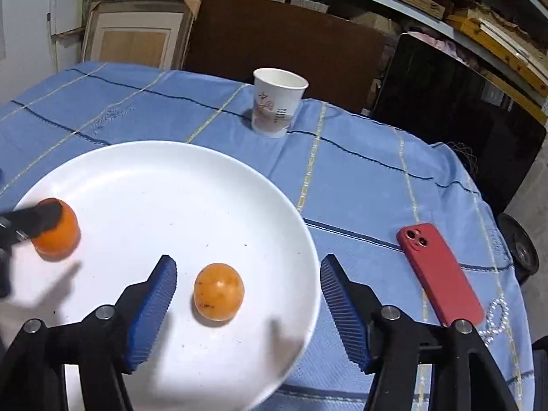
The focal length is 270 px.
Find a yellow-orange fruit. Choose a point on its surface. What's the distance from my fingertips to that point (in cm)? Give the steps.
Where the fingertips would meet: at (252, 265), depth ≈ 12.9 cm
Yellow-orange fruit: at (219, 298), depth ≈ 15.2 cm
Ahead = object depth - fingertip depth = 15.2 - 12.9 = 2.3 cm
Right of the fingertips ≈ -1.9 cm
Down from the fingertips ≈ 2.8 cm
Total distance = sqrt(ahead^2 + right^2 + down^2) = sqrt(2.3^2 + (-1.9)^2 + 2.8^2) = 4.1 cm
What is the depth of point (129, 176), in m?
0.25
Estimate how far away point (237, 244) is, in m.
0.23
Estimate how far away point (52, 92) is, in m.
0.38
